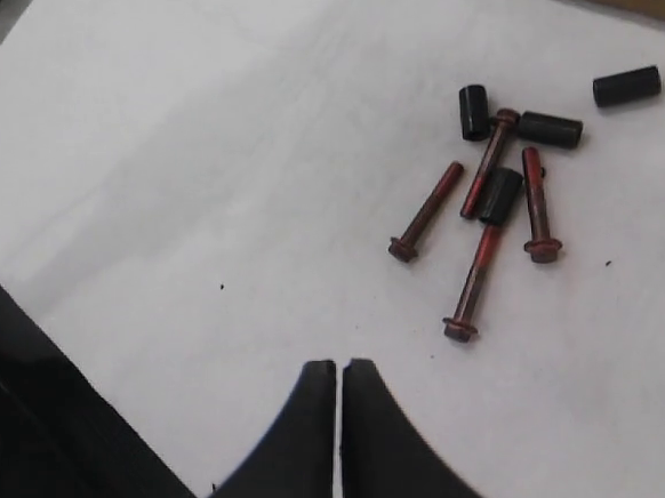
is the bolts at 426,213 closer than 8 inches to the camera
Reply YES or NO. NO.
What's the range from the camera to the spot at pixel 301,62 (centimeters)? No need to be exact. Depth: 44 centimeters.
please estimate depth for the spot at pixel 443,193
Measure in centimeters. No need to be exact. Somewhere near 36 centimeters.
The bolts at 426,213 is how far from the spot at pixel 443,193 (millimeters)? Roughly 17 millimeters in a straight line.
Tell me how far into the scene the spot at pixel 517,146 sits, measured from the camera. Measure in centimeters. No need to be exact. Its depth is about 35 centimeters.
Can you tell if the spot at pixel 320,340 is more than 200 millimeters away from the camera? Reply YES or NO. YES.
